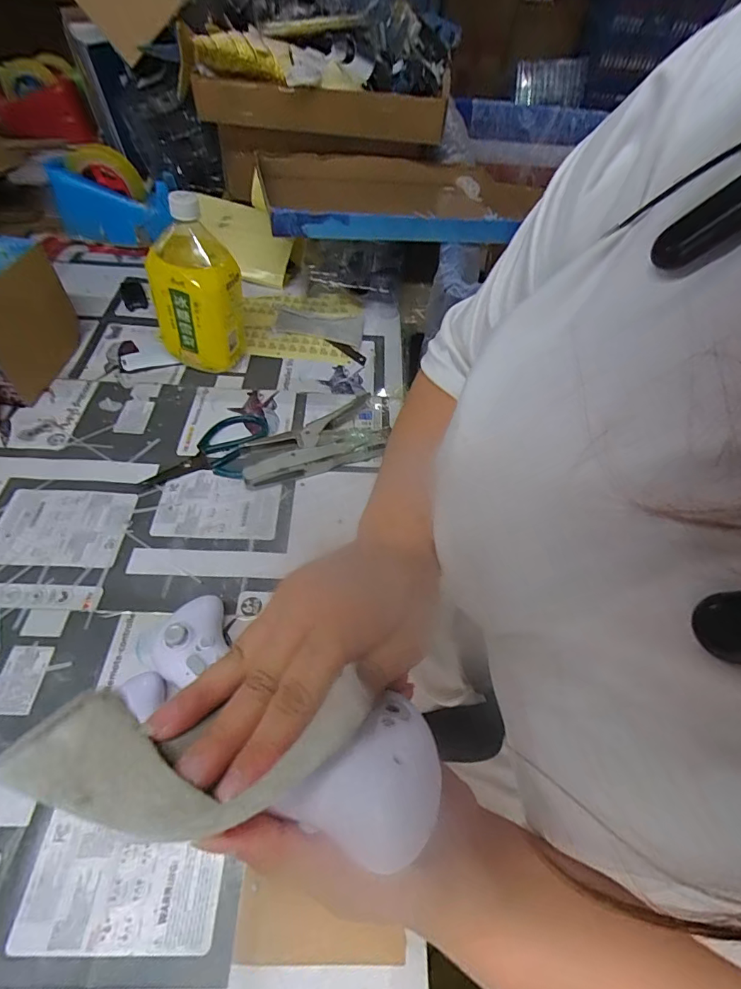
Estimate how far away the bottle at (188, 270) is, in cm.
55.7
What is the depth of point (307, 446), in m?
0.53
